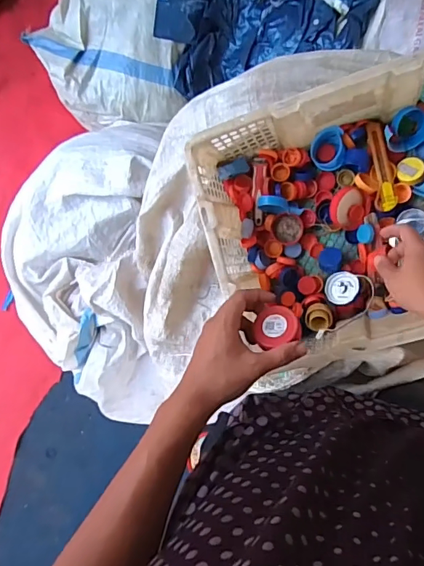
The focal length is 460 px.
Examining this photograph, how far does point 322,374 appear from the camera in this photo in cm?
73.9

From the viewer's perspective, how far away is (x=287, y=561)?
0.289 m

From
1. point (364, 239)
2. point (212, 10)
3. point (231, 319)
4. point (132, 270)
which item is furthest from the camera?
point (212, 10)

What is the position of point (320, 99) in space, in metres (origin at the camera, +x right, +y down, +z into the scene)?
(0.150, -0.253, 0.617)

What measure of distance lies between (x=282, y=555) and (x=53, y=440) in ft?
4.507

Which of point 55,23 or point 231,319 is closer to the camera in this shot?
point 231,319

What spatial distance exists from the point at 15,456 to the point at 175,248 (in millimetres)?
1050

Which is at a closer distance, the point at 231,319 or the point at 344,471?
the point at 344,471

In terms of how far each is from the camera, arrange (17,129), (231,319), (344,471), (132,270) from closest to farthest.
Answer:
(344,471)
(231,319)
(132,270)
(17,129)

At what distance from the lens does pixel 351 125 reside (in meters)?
0.724

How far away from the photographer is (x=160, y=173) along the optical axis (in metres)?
0.798

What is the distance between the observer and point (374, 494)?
0.361m

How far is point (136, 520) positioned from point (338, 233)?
1.699 feet

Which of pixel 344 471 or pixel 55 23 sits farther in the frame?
pixel 55 23

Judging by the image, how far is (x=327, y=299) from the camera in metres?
0.735

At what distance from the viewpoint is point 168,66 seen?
1190 mm

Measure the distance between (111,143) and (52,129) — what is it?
0.760m

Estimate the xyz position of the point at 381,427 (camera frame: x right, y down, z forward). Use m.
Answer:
(0.187, 0.159, 0.500)

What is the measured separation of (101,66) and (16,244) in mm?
514

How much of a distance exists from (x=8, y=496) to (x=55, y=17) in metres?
1.380

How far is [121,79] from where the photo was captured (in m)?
1.211

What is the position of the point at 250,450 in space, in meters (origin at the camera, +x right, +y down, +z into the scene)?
(0.041, 0.170, 0.474)

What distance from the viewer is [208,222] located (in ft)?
2.147
